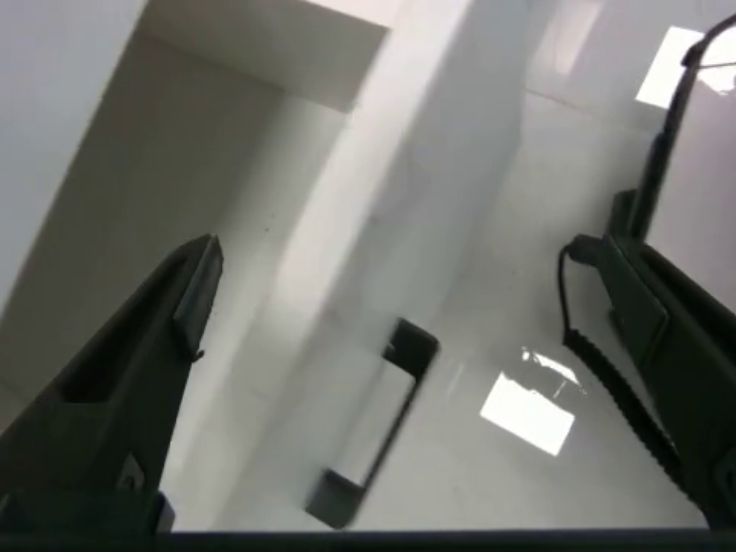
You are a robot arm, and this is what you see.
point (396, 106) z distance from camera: 16.3 cm
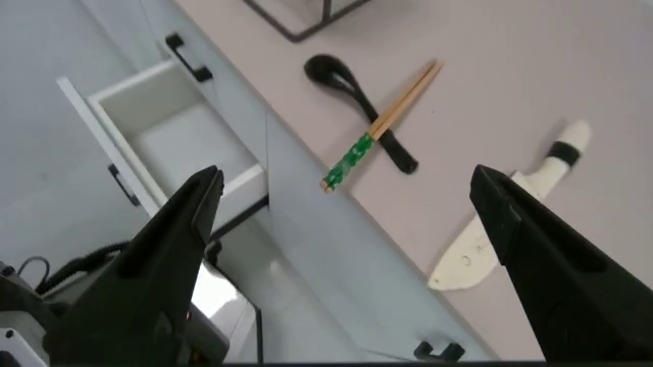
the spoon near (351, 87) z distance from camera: 34.5 cm
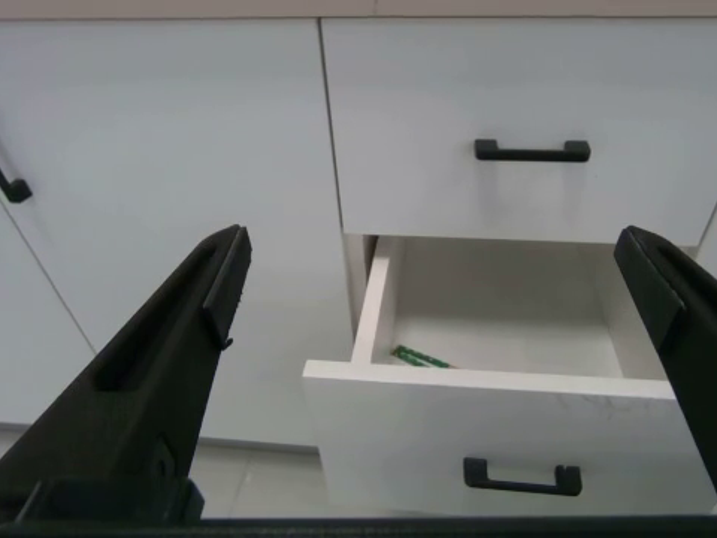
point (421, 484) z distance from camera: 46.7 cm
